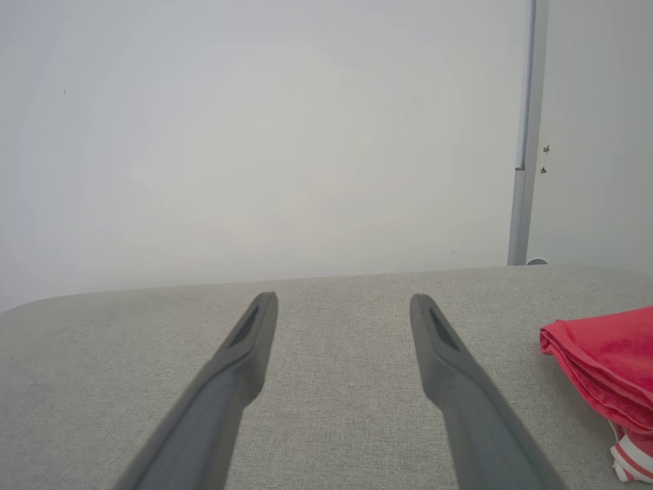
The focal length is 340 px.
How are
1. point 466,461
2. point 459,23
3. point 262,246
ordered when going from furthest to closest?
point 262,246 > point 459,23 > point 466,461

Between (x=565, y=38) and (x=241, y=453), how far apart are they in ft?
2.280

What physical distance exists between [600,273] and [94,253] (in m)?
0.931

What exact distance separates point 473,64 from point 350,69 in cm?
18.6

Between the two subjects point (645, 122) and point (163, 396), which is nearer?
point (163, 396)

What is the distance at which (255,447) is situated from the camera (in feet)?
0.804

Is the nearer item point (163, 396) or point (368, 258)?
point (163, 396)

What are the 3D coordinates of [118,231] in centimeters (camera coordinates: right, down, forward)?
(-43.8, -2.7, 72.6)

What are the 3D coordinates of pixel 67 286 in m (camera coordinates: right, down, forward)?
(-0.618, 0.100, 0.810)

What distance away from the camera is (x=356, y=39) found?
0.526 meters

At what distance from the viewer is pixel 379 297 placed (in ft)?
1.343

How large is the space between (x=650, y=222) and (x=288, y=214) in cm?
67.8

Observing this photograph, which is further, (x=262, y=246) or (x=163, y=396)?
(x=262, y=246)

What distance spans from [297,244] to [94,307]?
35.5cm

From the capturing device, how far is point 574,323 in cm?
26.3

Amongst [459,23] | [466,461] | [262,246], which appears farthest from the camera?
[262,246]

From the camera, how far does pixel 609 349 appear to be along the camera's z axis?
0.232 m

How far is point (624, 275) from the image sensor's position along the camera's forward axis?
39.3cm

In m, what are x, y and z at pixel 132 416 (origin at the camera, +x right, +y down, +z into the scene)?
(-0.173, 0.153, 0.293)

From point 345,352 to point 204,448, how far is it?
27.3cm

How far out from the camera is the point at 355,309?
39.1 centimetres

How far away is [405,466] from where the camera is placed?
8.38 inches

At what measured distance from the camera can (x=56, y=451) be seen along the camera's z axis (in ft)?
0.898
